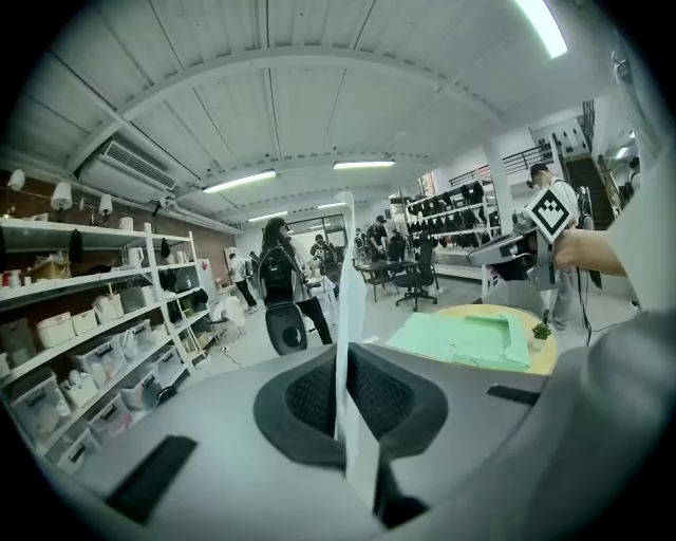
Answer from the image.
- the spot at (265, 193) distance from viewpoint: 366.3 cm
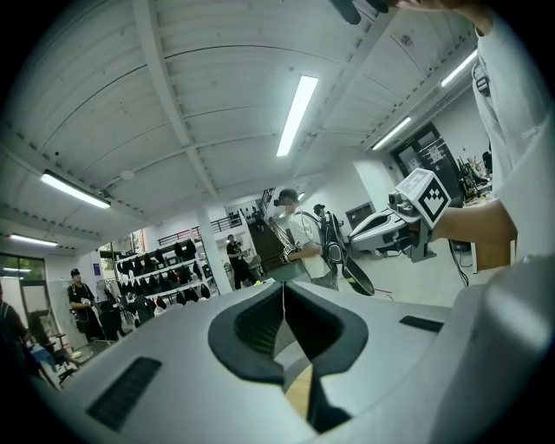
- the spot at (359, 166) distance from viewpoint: 304.2 cm
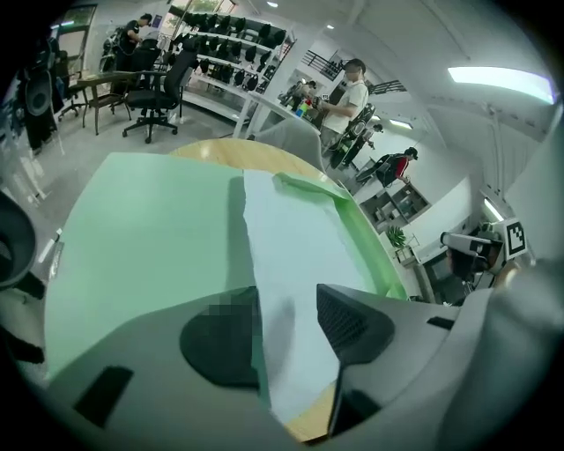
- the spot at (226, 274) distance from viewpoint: 12.4 cm
